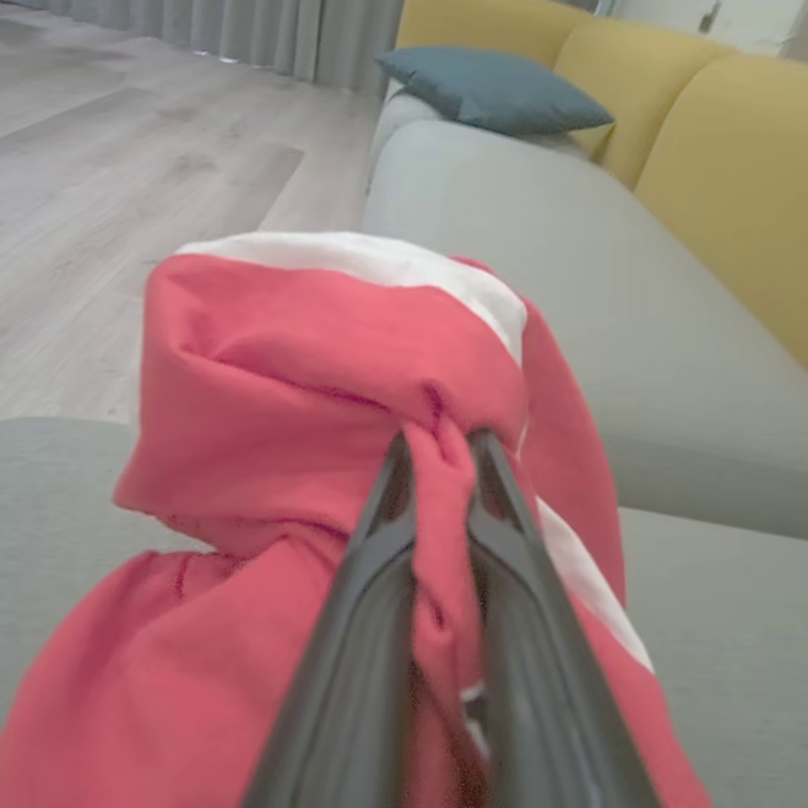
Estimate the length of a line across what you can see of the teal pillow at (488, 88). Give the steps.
Physical size ≈ 65.2 cm
Endpoints: (376, 60), (612, 119)
Size in the image = sqrt((612 - 376)^2 + (119 - 60)^2) = 243 px
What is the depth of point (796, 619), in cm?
33.3
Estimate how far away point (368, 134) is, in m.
2.558
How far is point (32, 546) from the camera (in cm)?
26.1
